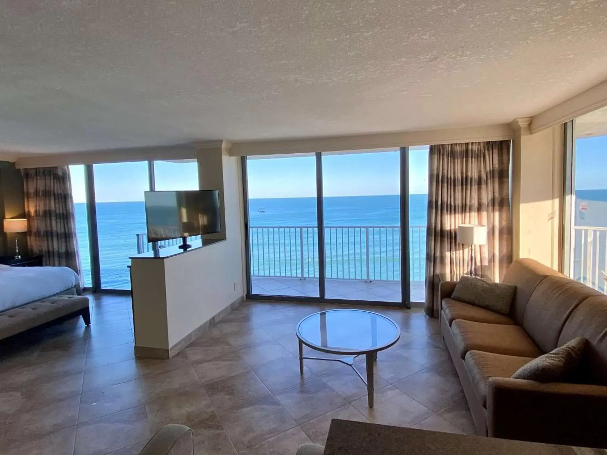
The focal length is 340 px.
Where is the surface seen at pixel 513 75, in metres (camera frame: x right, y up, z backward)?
(1.33, 0.96, -2.11)

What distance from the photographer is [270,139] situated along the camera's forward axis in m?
4.44

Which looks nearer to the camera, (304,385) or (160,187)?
(304,385)

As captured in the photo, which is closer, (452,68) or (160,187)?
(452,68)

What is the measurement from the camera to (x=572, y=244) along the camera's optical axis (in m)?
3.53

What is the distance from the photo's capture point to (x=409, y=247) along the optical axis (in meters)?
4.49

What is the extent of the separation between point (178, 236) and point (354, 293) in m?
2.83

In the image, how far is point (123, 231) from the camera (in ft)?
23.1

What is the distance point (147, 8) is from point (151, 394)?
271cm

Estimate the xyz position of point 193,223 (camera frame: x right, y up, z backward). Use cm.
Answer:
(-124, 5, -396)

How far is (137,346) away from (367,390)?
2.29m

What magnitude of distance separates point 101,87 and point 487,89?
2.61m

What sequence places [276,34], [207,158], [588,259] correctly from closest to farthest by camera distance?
[276,34]
[588,259]
[207,158]

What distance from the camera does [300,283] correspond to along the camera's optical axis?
611cm

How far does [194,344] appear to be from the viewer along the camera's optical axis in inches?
147

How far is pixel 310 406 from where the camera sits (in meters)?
2.57

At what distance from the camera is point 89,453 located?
2.20m

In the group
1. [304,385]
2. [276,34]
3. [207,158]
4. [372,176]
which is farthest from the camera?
[372,176]

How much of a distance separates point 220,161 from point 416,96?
276 centimetres

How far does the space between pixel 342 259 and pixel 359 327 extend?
310cm

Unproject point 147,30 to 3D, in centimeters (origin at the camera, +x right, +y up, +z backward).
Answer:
(-65, 82, -143)

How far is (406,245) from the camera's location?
448 centimetres
